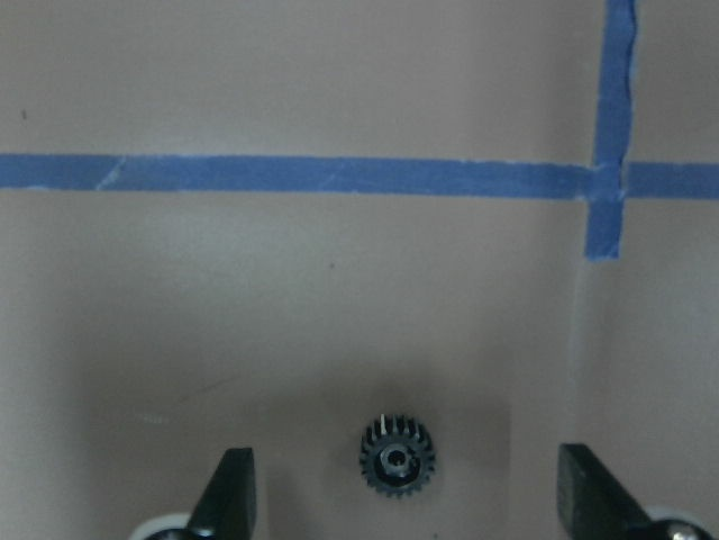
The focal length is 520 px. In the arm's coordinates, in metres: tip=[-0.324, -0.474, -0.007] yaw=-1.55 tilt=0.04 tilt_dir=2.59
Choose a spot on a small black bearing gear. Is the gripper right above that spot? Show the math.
Small black bearing gear: pixel (396, 450)
Spot straight below the gripper: (402, 458)
Error right in the picture ≈ -0.003 m
Error up in the picture ≈ 0.007 m
Picture right, in the arm's axes = (cos(yaw), sin(yaw)) = (cos(-1.55), sin(-1.55)) = (0.021, -1.000)
Picture up, in the arm's axes = (-sin(yaw), cos(yaw)) = (1.000, 0.021)
Move = error right × picture right + error up × picture up = -0.003 × (0.021, -1.000) + 0.007 × (1.000, 0.021) = (0.007, 0.003) m
New position = tip + move = (-0.324, -0.474) + (0.007, 0.003) = (-0.317, -0.471) m
Length of the move = √(0.007² + 0.003²) = 0.008 m
Lined up (within 0.02 m)? 0.008 < 0.02, so yes
